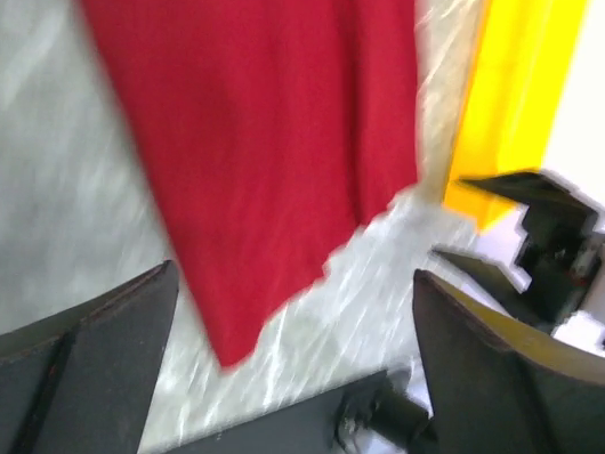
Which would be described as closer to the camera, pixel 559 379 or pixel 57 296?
pixel 559 379

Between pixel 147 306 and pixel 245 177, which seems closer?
pixel 147 306

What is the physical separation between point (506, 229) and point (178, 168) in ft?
2.245

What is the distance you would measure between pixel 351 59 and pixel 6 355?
10.93 inches

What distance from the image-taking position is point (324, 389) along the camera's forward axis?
18.10 inches

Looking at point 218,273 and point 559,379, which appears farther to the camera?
point 218,273

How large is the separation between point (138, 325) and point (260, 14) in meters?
0.174

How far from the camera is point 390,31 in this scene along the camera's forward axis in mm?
326

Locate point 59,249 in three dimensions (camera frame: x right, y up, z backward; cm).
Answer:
(-10.3, -1.0, -19.1)

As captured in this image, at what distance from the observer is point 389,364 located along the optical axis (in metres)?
0.601

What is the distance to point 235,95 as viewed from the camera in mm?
232

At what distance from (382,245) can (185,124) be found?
0.286m

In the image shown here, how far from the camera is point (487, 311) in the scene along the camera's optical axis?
0.103 m

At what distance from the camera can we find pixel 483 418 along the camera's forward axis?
0.084m

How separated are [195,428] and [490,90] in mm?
435

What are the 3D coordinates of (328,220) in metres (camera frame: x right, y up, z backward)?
(0.020, 0.005, -0.344)

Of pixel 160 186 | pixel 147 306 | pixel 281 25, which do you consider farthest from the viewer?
pixel 281 25

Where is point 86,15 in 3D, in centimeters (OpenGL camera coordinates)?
(-8.0, 7.9, -16.5)

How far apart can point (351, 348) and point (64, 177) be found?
1.193ft

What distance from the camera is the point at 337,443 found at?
53.9cm

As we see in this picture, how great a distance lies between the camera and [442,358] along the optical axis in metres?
0.111

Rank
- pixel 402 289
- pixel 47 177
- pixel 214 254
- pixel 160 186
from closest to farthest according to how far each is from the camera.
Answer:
pixel 47 177, pixel 160 186, pixel 214 254, pixel 402 289

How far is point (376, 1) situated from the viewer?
11.77 inches
